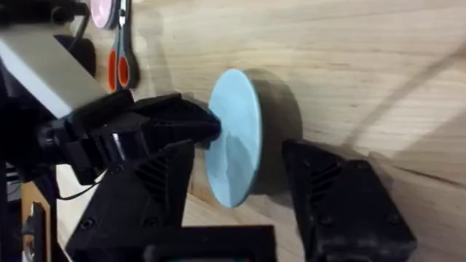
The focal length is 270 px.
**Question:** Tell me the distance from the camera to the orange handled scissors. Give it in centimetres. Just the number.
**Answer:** 39.1

